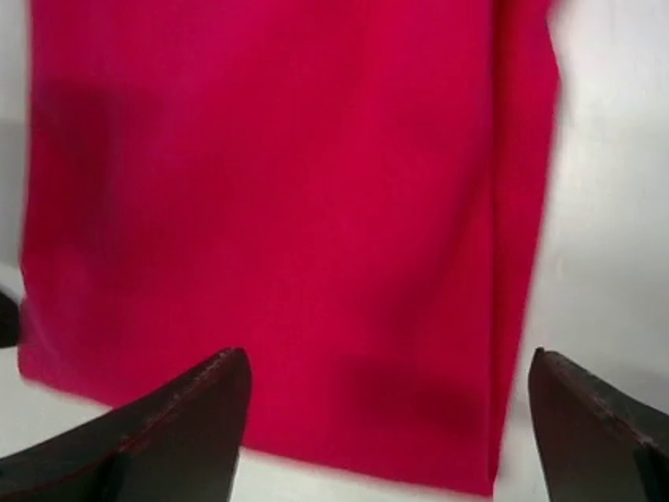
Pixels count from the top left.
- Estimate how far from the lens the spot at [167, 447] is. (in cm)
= 10.0
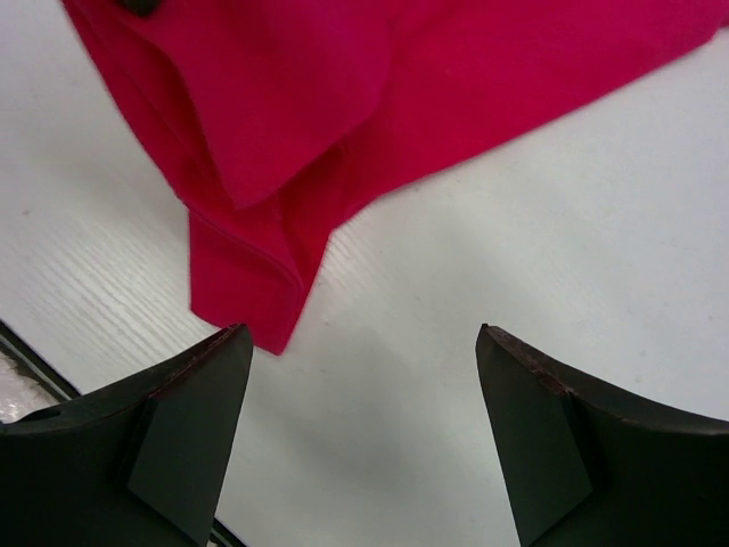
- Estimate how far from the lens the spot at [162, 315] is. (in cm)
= 22.0
